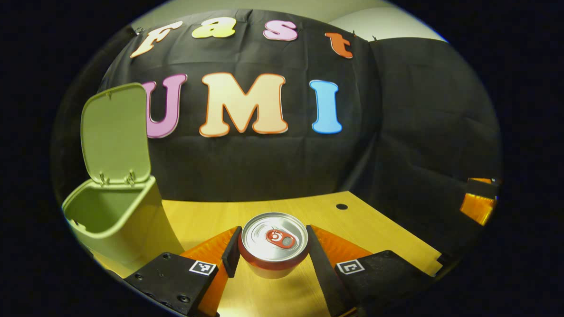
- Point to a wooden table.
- (377, 229)
